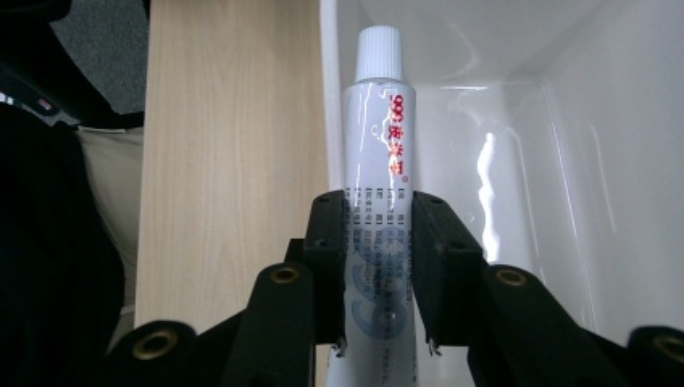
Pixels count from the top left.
Question: The white plastic bin near <544, 78> stays put; if you carried the white lid there, would you move it right or left across the image? Return JSON.
Answer: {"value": "right"}

Question: Which side of the image would the white plastic bin near <544, 78> move toward on its way to the white tube, the left or the right? Return JSON.
Answer: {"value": "left"}

Question: Is the white lid farther from the camera than the white plastic bin near <544, 78>? Answer farther if so, closer if not. Return JSON.
Answer: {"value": "closer"}

Question: Estimate the width of the white lid: is it below 28 millimeters? Return JSON.
Answer: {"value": true}

Question: Considering only the vertical axis of the image, is the white plastic bin near <544, 78> down or up from the white tube? Return JSON.
Answer: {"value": "up"}

Question: Which vertical direction in the frame gets the white lid over to the white tube? Return JSON.
Answer: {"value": "down"}

Question: Hey, can you tell me whether the white plastic bin near <544, 78> is closer to the camera or farther from it than the white tube? Return JSON.
Answer: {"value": "farther"}

